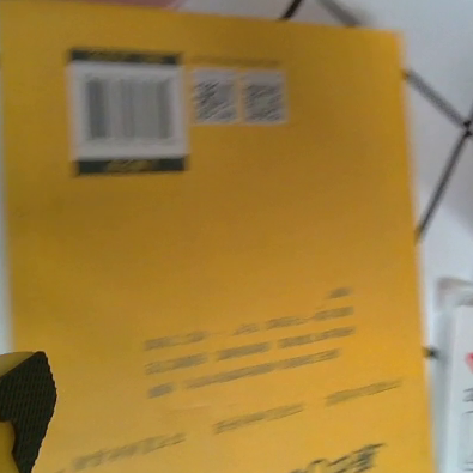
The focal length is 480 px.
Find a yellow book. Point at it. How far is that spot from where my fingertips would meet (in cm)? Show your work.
Where the fingertips would meet: pixel (281, 376), depth: about 9.4 cm
Yellow book: pixel (211, 240), depth: about 15.3 cm
Forward = object depth - fingertip depth = 15.3 - 9.4 = 5.9 cm
Right of the fingertips: about -2.2 cm
Down from the fingertips: about -2.3 cm
Distance = sqrt(forward^2 + right^2 + down^2) = sqrt(5.9^2 + (-2.2)^2 + (-2.3)^2) = 6.7 cm
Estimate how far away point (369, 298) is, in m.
0.176
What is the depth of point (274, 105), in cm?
16.5
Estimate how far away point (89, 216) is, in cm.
13.9
